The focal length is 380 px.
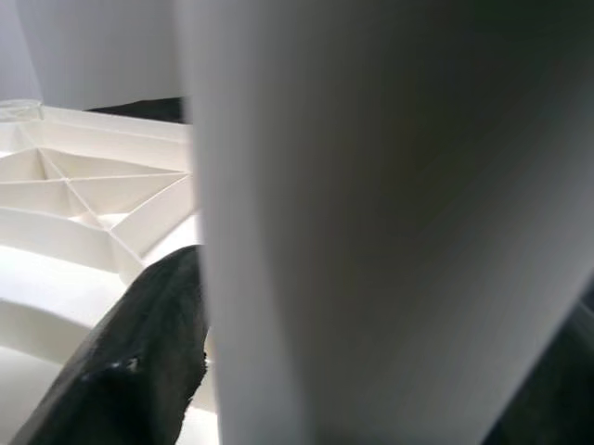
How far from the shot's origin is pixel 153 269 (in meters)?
0.073

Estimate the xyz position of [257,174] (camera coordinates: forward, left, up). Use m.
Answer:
(0.059, 0.006, 0.007)

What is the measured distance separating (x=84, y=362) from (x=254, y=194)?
0.037 m

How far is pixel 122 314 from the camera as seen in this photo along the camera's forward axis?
0.063 metres

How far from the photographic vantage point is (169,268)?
73 millimetres

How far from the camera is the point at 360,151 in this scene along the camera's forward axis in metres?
0.054

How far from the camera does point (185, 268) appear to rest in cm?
7.3

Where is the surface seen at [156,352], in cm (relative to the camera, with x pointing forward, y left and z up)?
(5.9, 2.2, -2.1)

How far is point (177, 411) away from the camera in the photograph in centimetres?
6.4

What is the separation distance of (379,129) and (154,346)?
1.86 inches

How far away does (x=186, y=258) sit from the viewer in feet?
0.251

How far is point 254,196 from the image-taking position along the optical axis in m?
0.060

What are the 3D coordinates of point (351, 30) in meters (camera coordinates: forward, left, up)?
(0.045, -0.006, 0.023)

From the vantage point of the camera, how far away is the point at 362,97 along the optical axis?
0.049 meters

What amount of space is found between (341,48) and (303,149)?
0.015 m
